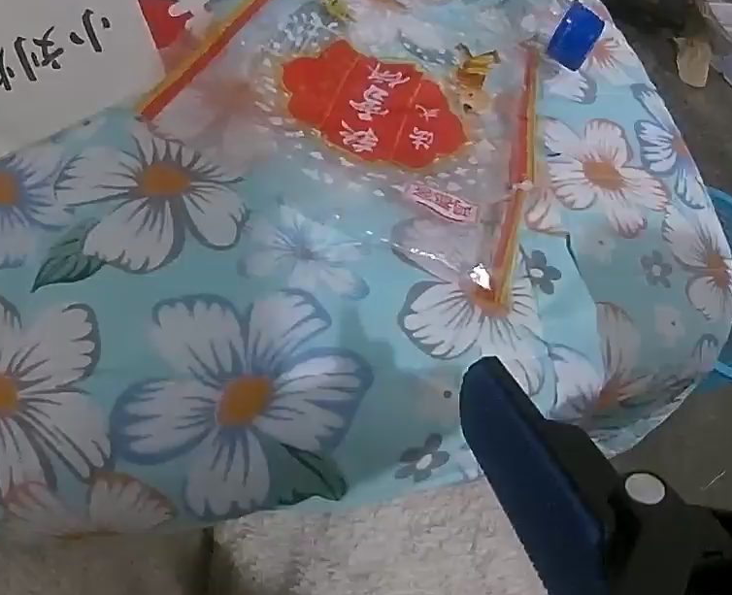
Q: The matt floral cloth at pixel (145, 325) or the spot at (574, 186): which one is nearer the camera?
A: The matt floral cloth at pixel (145, 325).
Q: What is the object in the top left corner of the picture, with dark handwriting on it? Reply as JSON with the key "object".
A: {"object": "piece of white paper or card"}
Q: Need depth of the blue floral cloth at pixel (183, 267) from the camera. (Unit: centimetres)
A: 18.8 cm.
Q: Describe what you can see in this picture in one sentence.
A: A dark gripper jaw reaches in over a light blue cloth printed with large white flowers, on which lie a clear plastic bag with a red printed label, a blue cap and a piece of white paper or card with handwritten characters.
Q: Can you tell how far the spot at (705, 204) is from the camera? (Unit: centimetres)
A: 27.1 cm.
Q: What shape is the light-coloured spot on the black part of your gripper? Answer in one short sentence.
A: It is round.
